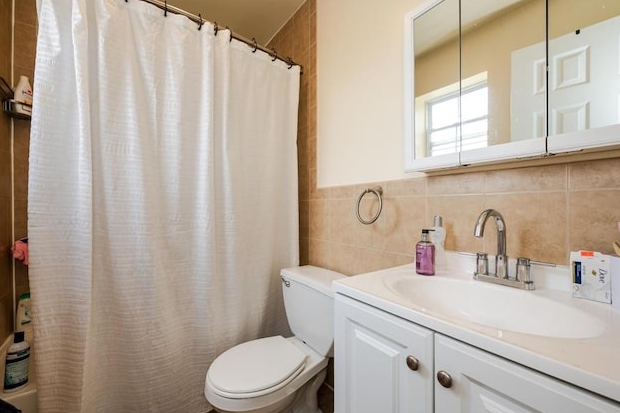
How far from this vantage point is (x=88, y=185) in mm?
977

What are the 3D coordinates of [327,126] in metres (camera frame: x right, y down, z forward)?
(0.10, -0.47, 1.50)

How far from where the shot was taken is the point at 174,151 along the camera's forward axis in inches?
46.8

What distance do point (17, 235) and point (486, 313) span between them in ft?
6.88

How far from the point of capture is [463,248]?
888 mm

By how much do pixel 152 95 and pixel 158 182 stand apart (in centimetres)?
39

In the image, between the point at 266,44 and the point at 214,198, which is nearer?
the point at 214,198

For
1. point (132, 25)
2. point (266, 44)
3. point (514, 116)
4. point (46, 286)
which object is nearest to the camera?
point (514, 116)

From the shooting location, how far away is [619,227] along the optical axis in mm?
568

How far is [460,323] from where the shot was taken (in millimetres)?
498

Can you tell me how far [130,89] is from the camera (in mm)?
1083

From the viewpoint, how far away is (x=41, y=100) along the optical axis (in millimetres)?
934

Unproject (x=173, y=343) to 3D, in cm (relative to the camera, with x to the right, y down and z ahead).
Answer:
(-64, 65, 118)

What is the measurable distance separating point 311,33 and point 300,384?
6.35 feet

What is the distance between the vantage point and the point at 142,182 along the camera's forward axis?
110 cm

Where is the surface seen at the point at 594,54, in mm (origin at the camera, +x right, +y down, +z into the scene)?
(708, -378, 631)

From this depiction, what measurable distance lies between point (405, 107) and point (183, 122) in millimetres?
1014

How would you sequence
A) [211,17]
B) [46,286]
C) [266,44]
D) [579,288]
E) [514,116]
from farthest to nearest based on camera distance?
[266,44]
[211,17]
[46,286]
[514,116]
[579,288]

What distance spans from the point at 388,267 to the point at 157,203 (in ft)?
3.57

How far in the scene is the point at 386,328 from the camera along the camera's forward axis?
24.3 inches

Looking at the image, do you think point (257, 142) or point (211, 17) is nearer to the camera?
point (257, 142)

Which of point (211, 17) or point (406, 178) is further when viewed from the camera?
point (211, 17)

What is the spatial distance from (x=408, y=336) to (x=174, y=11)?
5.30 ft
